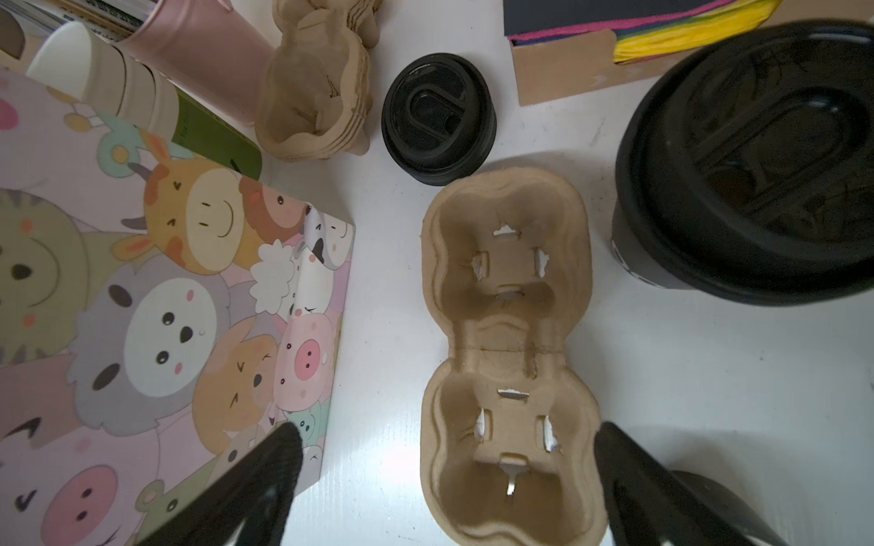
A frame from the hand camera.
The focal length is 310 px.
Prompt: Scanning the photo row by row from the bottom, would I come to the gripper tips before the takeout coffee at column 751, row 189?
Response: yes

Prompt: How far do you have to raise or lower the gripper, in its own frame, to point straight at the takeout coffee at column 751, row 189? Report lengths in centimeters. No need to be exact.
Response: up 6 cm

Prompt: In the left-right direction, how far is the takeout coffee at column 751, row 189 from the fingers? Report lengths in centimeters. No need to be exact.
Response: right 10 cm

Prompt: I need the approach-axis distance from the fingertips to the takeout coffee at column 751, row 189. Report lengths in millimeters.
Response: roughly 33 mm

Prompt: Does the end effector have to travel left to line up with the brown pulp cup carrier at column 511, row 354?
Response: no

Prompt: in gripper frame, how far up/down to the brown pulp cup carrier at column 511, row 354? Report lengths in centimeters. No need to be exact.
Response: down 4 cm

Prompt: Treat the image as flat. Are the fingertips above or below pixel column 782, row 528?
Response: above

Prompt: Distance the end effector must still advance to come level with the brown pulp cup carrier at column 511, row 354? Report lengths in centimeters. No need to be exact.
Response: roughly 8 cm

